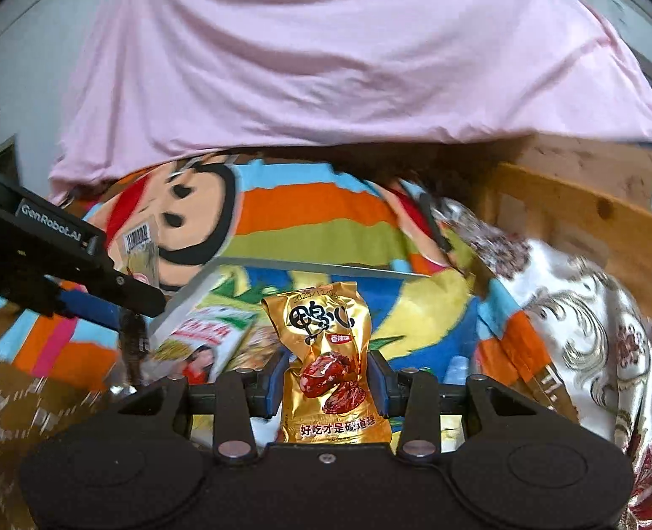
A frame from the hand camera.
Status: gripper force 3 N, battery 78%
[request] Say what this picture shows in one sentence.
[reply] A black gripper is holding a gold snack packet in front of a clear container and brightly patterned fabrics.
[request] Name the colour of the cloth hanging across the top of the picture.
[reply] The cloth is pale pink.
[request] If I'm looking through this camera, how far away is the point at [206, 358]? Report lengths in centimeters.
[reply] 29.0 centimeters
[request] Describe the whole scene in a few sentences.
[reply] A black gripper holds a shiny gold snack packet with pictures of reddish-brown food on it. Behind it is a clear container with other packets inside, resting among colourful cartoon-print and floral fabrics. A pale pink cloth hangs across the top, and there is a wooden frame on the right.
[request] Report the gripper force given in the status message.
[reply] 3 N
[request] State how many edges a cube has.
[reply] 12 edges
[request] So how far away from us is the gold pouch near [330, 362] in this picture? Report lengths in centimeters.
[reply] 13.8 centimeters
